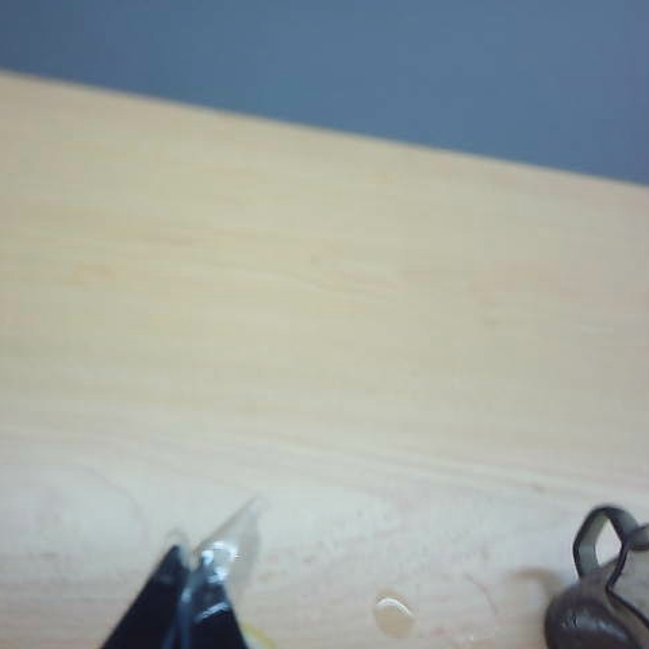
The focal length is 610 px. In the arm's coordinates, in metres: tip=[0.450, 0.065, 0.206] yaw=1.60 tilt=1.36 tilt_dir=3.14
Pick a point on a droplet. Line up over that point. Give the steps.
Droplet: at (394, 615)
Going straight down, the gripper lands: below the image
Offset right in the image: about 0.096 m
Offset up in the image: about 0.070 m
Image right, in the arm's axes = (cos(yaw), sin(yaw)) = (cos(1.60), sin(1.60)) = (-0.029, 1.000)
Image up, in the arm's axes = (-sin(yaw), cos(yaw)) = (-1.000, -0.029)
Move = offset right * image right + offset up * image up = 0.096 * (-0.029, 1.000) + 0.070 * (-1.000, -0.029) = (-0.073, 0.094) m
Goal = tip + move = (0.450, 0.065) + (-0.073, 0.094) = (0.377, 0.159) m
Distance to move = sqrt((-0.073)^2 + 0.094^2) = 0.119 m
Lined up before the move (within 0.02 m)? 0.119 >= 0.02, so no
